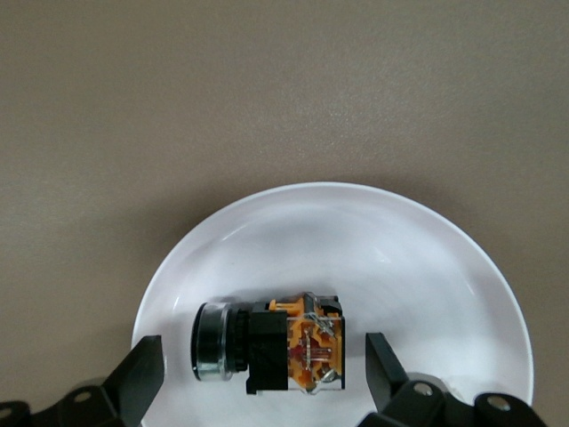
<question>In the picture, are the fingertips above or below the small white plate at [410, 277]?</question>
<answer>The fingertips appear below the small white plate at [410, 277] in the picture.</answer>
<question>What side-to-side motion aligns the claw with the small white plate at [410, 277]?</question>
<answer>Something like 7.0 cm to the right.</answer>
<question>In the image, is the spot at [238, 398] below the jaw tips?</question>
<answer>Yes.</answer>
